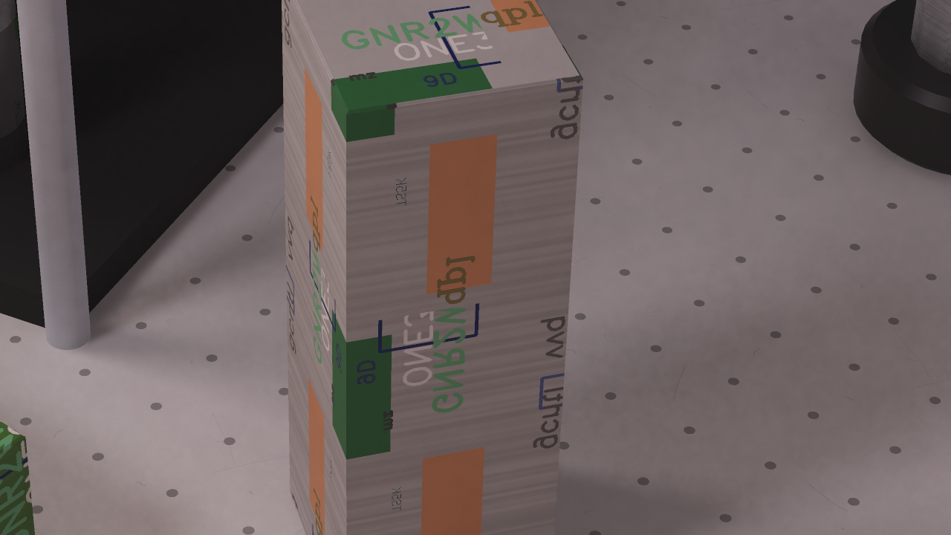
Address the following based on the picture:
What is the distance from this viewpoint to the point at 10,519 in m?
0.845

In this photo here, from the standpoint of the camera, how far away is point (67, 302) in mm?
959

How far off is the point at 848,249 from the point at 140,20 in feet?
0.993

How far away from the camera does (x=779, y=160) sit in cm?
107.6

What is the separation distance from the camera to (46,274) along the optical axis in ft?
3.128

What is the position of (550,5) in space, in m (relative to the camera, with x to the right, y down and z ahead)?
(0.032, -0.111, 1.159)

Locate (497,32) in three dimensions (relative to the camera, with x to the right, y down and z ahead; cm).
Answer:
(0.6, -6.6, 77.0)

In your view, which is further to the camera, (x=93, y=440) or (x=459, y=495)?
(x=93, y=440)

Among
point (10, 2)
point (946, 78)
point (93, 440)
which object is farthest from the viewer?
point (946, 78)

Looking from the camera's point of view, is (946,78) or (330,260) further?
(946,78)

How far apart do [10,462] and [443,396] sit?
0.444 ft

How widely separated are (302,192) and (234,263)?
204 mm

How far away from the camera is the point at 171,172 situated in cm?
103.2

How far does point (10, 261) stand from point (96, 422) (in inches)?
3.16

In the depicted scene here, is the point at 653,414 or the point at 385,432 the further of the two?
the point at 653,414

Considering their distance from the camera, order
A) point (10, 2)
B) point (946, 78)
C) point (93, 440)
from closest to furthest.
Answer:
point (93, 440), point (10, 2), point (946, 78)

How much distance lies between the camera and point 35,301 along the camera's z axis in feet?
3.201

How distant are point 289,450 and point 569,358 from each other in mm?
122

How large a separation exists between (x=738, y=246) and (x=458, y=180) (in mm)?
288

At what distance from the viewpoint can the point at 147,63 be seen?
42.90 inches

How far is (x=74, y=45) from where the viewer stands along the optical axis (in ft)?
3.603

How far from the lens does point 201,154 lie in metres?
1.042

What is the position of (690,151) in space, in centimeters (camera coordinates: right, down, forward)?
(8.5, -4.5, 107.8)
